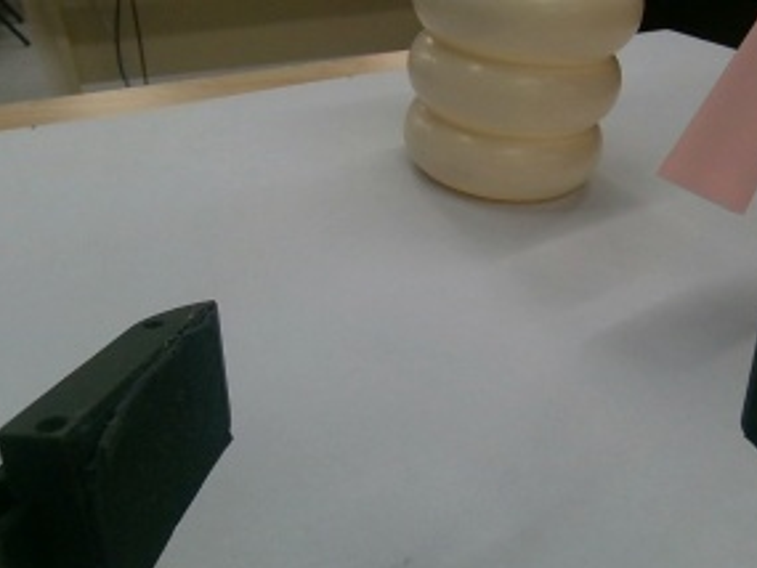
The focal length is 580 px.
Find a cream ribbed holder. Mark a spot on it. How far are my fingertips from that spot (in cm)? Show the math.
Where the fingertips would meet: at (474, 357), depth ≈ 11.4 cm
Cream ribbed holder: at (513, 59), depth ≈ 24.3 cm
Forward = object depth − fingertip depth = 24.3 − 11.4 = 12.9 cm
Right of the fingertips ≈ 2.8 cm
Down from the fingertips ≈ -11.7 cm
Straight-line distance = √(forward² + right² + down²) = √(12.9² + 2.8² + (-11.7)²) = 17.6 cm
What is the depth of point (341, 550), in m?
0.143
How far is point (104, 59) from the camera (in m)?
1.308
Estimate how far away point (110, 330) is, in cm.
19.6
